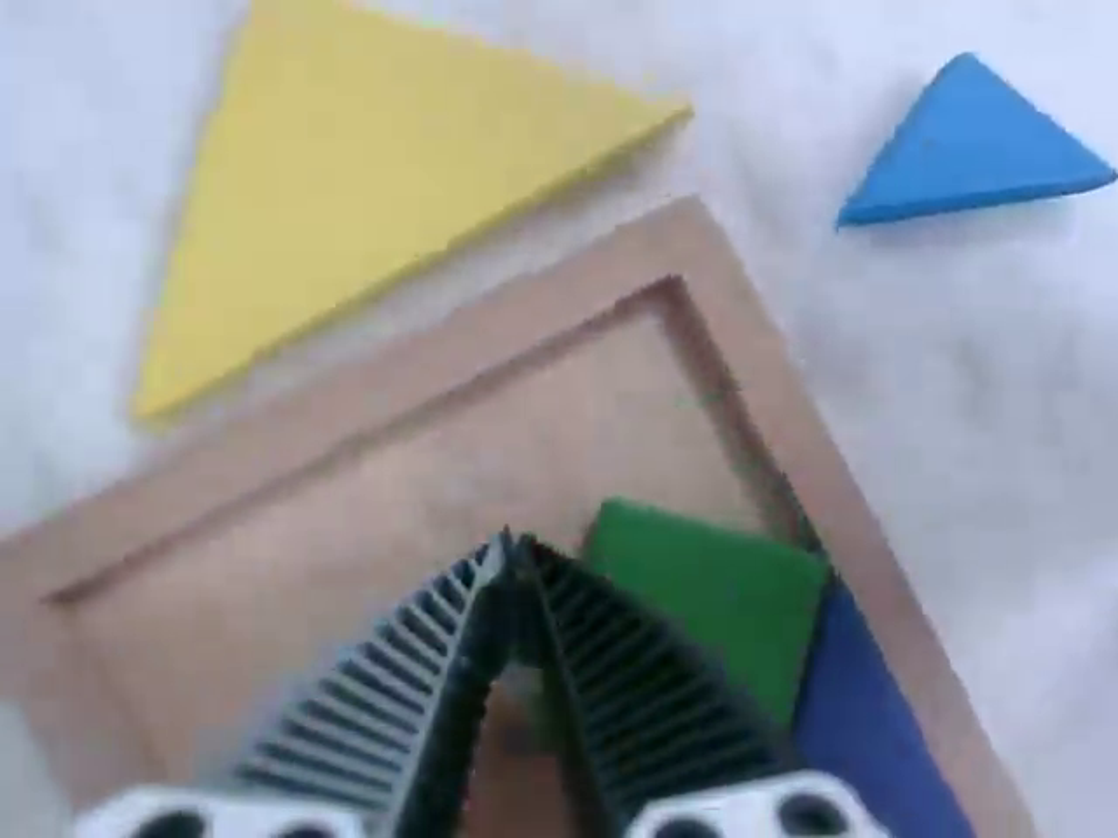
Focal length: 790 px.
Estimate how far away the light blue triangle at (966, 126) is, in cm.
12.7
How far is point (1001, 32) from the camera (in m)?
0.137
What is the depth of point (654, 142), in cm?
12.9
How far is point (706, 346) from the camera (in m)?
0.123
